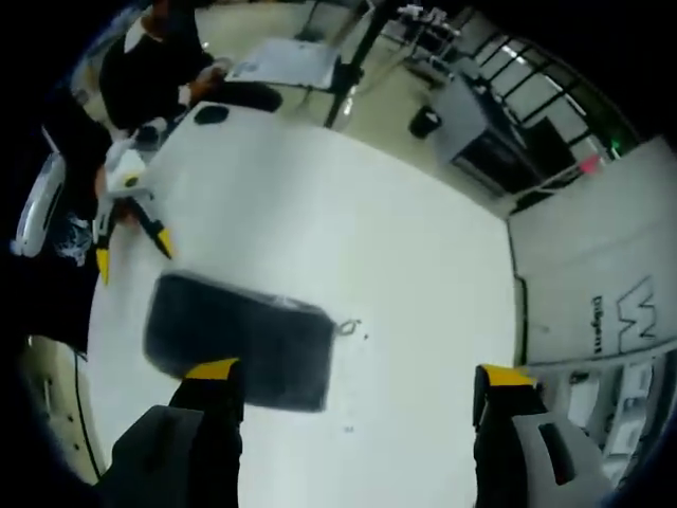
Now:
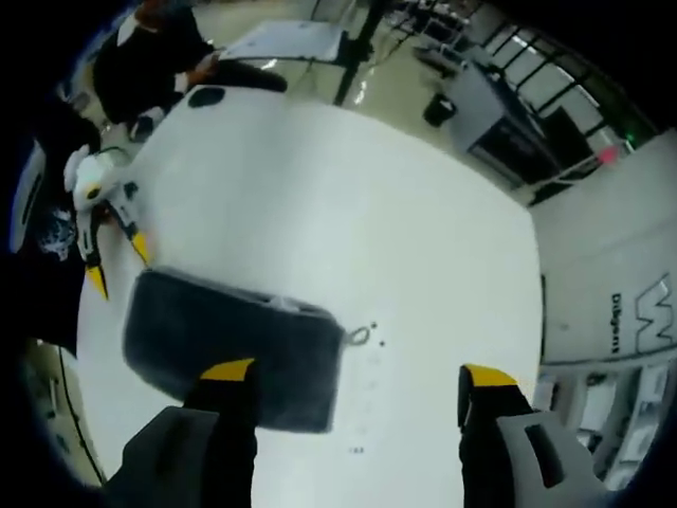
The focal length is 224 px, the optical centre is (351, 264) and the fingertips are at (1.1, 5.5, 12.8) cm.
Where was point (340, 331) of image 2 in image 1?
[332, 325]
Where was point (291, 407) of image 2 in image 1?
[289, 389]
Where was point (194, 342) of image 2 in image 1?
[205, 335]
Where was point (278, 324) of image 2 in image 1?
[279, 319]
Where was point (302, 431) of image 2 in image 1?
[299, 410]
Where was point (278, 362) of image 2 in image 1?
[280, 350]
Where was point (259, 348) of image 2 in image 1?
[262, 340]
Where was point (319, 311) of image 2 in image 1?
[315, 309]
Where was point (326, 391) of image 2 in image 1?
[320, 375]
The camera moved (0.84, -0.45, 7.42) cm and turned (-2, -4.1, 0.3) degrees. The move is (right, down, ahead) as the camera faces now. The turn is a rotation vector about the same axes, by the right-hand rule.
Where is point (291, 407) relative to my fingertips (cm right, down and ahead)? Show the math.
Same point in image 1: (289, 389)
Lens distortion: too large to triangulate
Depth by eye ≈ 26.1 cm
Right of the camera ≈ -8.6 cm
Down from the camera ≈ 20.3 cm
Offset = (right, down, depth) − fingertips = (-8.6, 20.3, 26.1) − (1.1, 5.5, 12.8) = (-9.7, 14.8, 13.3) cm
Between the fingers? no
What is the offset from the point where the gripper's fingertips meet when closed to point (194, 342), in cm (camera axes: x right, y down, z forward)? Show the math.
Same point in image 1: (205, 335)
Lens distortion: too large to triangulate
Depth by eye ≈ 23.8 cm
Right of the camera ≈ -21.7 cm
Down from the camera ≈ 10.8 cm
Offset = (right, down, depth) − fingertips = (-21.7, 10.8, 23.8) − (1.1, 5.5, 12.8) = (-22.8, 5.3, 11.0) cm
Between the fingers? no
